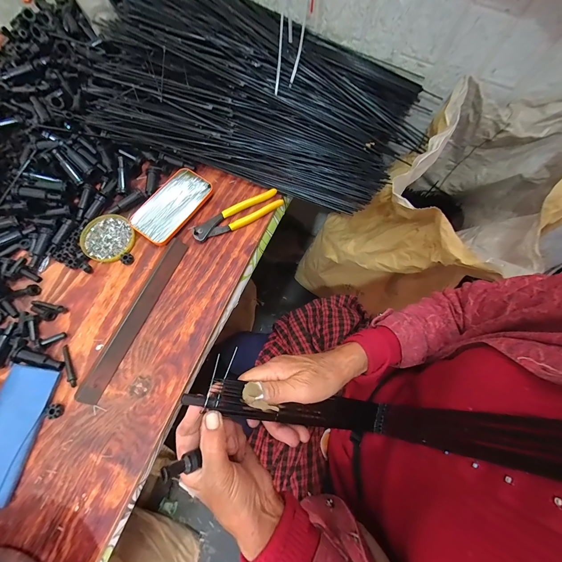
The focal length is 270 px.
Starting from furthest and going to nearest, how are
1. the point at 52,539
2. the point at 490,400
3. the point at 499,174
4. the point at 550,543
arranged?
1. the point at 499,174
2. the point at 52,539
3. the point at 490,400
4. the point at 550,543

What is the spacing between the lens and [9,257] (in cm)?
44.0

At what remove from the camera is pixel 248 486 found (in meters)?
0.264

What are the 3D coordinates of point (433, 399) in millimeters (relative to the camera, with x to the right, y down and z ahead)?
(158, 123, 282)

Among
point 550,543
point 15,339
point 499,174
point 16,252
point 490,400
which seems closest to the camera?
point 550,543

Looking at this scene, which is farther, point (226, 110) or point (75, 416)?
point (226, 110)

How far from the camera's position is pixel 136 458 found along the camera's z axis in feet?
1.196

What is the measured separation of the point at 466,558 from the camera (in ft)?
0.588

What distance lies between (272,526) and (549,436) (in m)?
0.249

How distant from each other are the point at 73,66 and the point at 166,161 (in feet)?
0.906

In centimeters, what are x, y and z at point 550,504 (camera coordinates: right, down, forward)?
(15.8, 13.1, 15.9)

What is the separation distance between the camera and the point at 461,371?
0.261 m

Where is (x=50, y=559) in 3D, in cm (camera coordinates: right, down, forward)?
(-27.7, 33.5, 32.7)

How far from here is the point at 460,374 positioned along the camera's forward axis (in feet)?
0.854

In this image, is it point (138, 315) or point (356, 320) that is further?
point (356, 320)

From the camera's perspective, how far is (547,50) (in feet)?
1.473

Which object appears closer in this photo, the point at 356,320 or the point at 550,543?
the point at 550,543

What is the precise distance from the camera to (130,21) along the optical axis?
49.0 centimetres

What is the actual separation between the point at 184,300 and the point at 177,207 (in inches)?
6.46

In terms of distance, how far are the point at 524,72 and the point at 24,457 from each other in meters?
0.983

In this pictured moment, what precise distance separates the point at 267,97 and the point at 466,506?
0.618m

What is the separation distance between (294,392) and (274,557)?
148 millimetres

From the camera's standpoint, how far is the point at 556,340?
0.203m
